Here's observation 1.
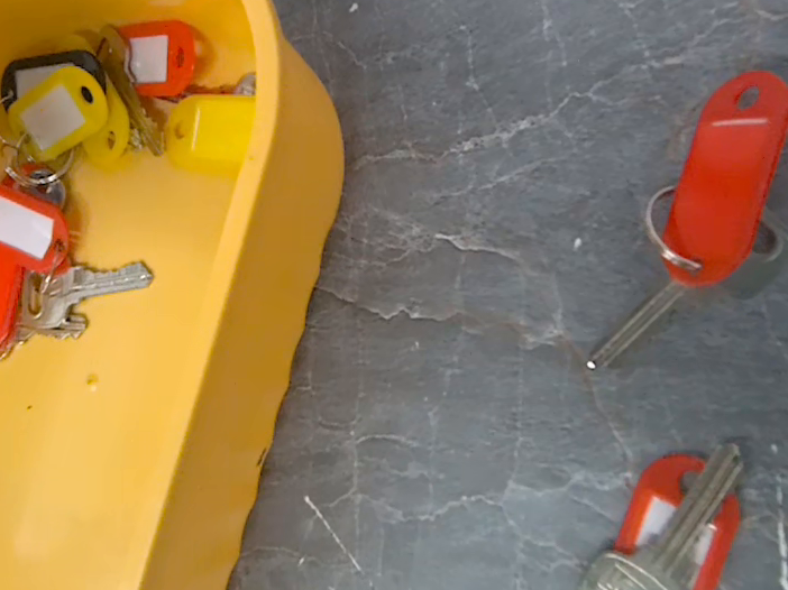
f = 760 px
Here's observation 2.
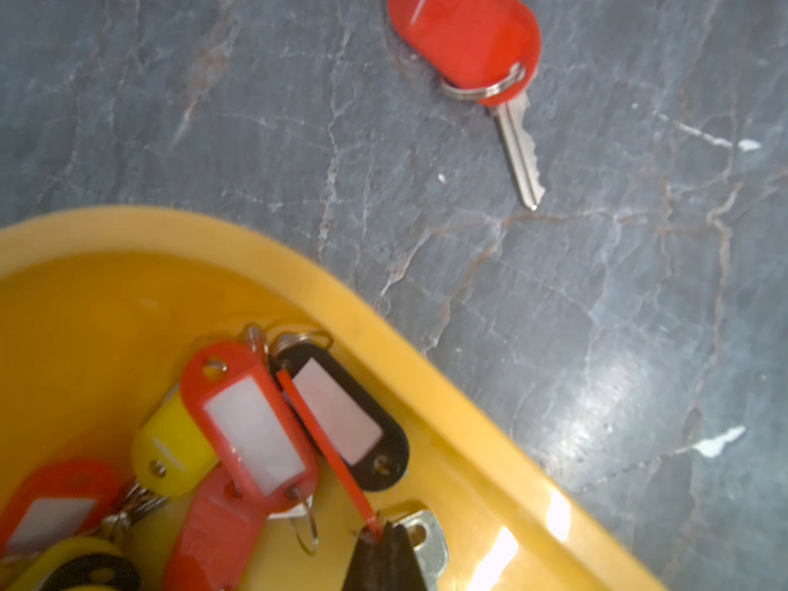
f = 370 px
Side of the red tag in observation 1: right.
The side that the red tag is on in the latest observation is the left.
